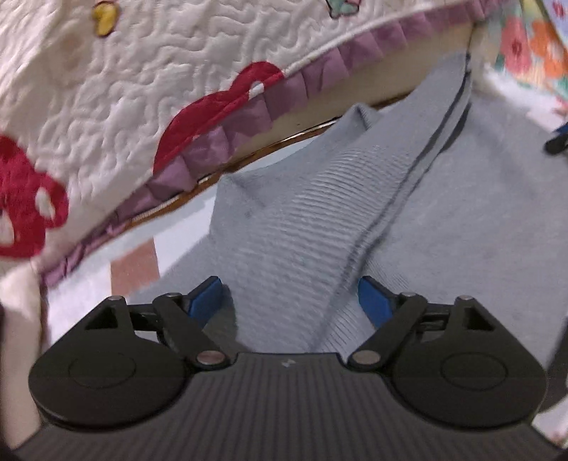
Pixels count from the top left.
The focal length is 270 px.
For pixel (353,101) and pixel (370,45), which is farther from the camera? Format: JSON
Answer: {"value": "pixel (353,101)"}
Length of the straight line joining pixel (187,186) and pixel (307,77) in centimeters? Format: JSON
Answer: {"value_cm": 19.6}
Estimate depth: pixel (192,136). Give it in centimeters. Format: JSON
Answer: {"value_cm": 27.3}
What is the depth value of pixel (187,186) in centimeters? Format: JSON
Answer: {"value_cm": 30.6}
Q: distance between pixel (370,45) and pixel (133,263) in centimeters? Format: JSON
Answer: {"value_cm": 39.5}
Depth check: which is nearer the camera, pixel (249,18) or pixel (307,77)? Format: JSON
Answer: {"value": "pixel (249,18)"}
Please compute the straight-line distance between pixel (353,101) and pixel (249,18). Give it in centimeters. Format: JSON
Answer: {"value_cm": 18.2}
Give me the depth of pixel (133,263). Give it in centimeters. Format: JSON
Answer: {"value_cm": 26.5}
